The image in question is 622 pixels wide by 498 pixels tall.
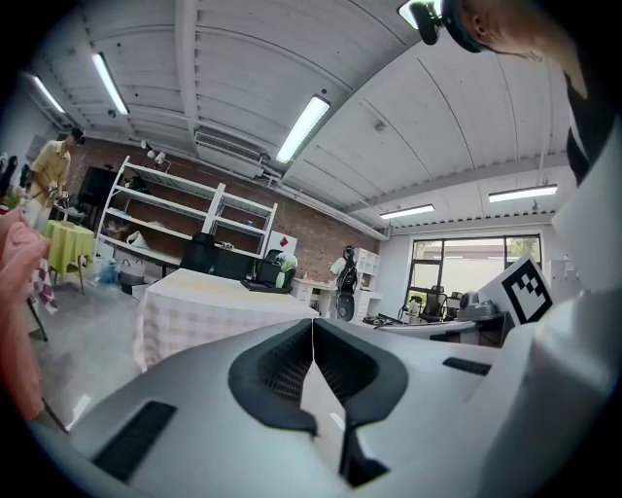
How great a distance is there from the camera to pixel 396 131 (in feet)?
4.58

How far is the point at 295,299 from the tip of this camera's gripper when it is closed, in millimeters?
915

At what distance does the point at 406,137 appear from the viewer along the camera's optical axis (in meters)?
1.42

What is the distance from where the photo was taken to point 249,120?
5.456 ft

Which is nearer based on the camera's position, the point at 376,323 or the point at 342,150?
the point at 342,150

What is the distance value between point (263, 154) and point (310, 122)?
3.114 ft

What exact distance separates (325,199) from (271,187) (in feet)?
4.86

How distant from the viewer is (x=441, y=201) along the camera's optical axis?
2.37 m

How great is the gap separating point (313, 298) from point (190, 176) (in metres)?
3.77

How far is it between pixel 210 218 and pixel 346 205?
3.18 meters

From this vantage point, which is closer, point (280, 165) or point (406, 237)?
point (280, 165)

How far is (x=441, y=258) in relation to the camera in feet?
10.45

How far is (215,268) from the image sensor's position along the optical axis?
1.74 metres

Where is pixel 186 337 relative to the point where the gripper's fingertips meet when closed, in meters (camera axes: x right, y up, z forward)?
(-0.490, -0.290, 0.304)

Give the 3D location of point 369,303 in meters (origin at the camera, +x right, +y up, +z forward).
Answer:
(1.803, -1.694, 4.138)

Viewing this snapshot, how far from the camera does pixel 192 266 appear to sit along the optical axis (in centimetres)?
157.4

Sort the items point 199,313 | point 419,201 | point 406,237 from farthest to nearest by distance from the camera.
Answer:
point 406,237, point 419,201, point 199,313

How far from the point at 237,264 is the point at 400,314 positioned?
426.7 cm

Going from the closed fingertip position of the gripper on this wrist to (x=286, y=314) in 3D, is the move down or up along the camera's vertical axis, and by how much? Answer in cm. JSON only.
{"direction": "down", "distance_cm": 26.0}

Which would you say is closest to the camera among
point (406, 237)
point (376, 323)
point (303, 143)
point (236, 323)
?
point (236, 323)

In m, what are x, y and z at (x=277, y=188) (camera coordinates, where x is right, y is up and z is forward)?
(-0.696, 1.270, 2.922)

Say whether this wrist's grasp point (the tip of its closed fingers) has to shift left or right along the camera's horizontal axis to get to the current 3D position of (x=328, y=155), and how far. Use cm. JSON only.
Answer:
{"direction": "right", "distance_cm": 29.6}

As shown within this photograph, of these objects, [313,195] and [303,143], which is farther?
[313,195]

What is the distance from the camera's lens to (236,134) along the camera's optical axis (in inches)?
72.92

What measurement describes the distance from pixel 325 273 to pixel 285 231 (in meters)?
1.49

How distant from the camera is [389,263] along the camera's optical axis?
435.3cm

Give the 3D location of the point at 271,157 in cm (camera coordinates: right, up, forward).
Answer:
(-73.2, 172.3, 245.7)
